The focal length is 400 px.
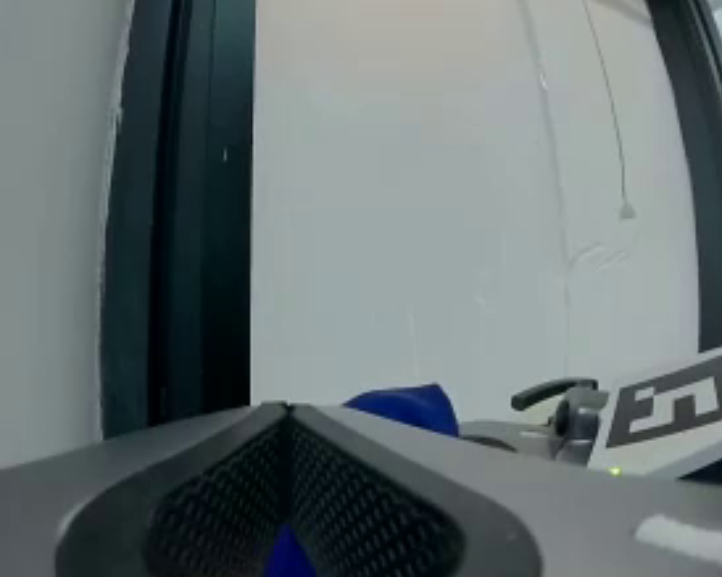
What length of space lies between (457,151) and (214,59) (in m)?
0.28

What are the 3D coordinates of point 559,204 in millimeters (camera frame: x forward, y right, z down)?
(489, 255, -99)

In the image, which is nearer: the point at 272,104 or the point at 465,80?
the point at 272,104

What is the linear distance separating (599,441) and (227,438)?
14.3cm

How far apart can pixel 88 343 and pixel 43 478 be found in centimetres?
18.9

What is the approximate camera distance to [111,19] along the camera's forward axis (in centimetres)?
19.2

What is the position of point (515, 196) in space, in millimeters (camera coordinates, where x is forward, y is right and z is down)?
(458, 183, -103)

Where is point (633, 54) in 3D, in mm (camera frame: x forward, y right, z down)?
(588, 509, -388)

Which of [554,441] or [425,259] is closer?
[554,441]

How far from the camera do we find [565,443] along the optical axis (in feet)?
0.59

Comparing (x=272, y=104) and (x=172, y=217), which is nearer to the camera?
(x=172, y=217)

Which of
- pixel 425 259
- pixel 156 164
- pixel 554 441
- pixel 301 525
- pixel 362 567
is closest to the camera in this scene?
pixel 362 567

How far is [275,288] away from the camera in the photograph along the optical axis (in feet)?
1.15

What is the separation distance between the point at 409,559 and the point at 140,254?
0.22m

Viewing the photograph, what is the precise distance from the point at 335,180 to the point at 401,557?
0.33 metres

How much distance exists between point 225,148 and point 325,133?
5.66 inches

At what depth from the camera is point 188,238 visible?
9.59 inches

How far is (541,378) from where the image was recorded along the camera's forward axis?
1.566ft

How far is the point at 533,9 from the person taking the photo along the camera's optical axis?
486 millimetres

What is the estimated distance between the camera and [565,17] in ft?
1.69

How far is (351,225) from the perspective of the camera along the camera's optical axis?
377mm

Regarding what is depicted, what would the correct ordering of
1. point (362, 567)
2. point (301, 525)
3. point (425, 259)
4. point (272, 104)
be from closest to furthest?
point (362, 567), point (301, 525), point (272, 104), point (425, 259)

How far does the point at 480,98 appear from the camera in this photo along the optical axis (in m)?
0.44
